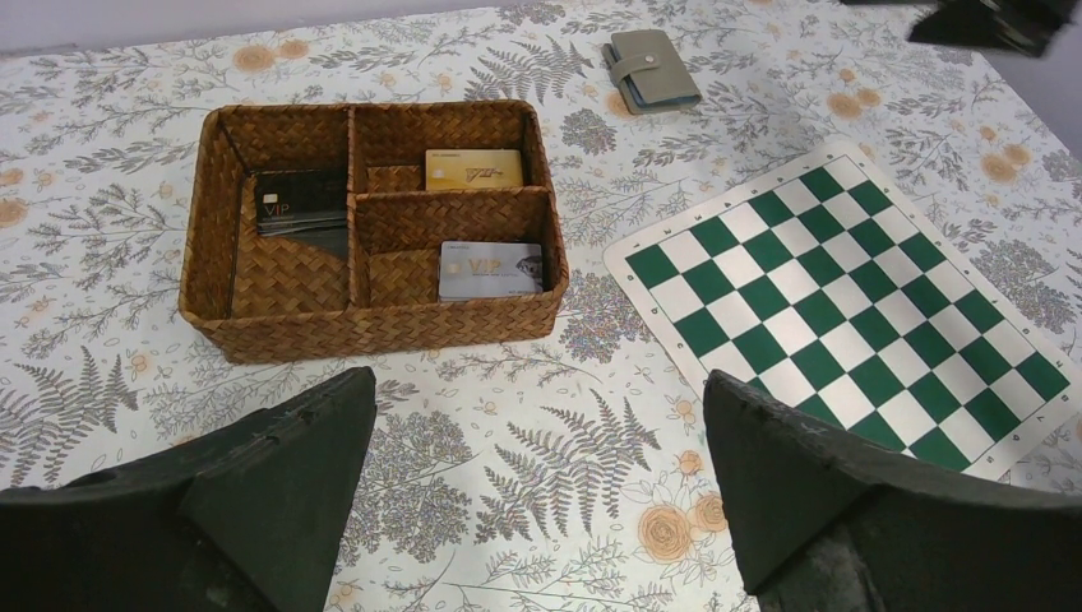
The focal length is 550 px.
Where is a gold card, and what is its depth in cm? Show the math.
Pixel: (459, 168)
Opposite edges: (426, 169), (521, 169)
Size in the image = 521 - 426 = 95 px
Real size ~ 8.4 cm
Distance = focal length * real size / size in the image = 550 * 8.4 / 95 = 48.6 cm
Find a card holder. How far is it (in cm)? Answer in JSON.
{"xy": [647, 70], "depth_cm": 58.3}
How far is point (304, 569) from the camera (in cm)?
10.5
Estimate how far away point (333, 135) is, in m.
0.47
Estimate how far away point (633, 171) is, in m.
0.55
